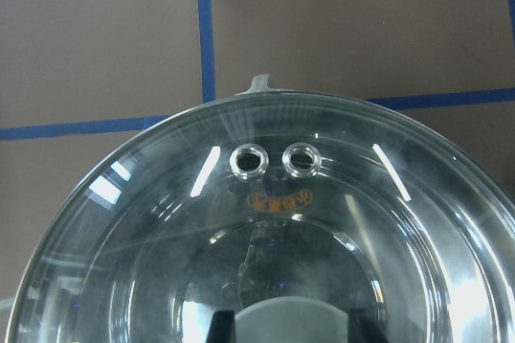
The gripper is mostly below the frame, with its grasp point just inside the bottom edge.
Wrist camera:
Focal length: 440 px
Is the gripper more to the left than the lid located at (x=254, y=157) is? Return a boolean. False
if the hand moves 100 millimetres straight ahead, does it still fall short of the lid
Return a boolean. False
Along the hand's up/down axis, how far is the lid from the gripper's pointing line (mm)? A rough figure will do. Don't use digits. Up: sixty millimetres.
